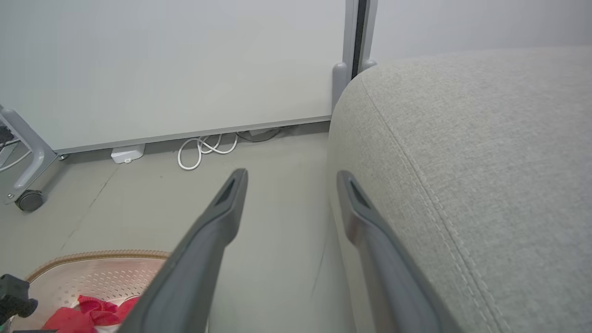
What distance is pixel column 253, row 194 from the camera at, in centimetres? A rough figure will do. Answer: Roughly 61 centimetres.
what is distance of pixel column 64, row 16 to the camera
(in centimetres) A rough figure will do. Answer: Roughly 46 centimetres.
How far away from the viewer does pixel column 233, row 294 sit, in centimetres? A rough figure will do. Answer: Roughly 43 centimetres.
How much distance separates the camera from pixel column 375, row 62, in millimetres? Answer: Roughly 601 millimetres.
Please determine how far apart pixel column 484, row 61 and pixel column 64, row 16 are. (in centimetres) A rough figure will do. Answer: Roughly 79 centimetres.
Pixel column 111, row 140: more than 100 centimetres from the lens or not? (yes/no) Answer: No.
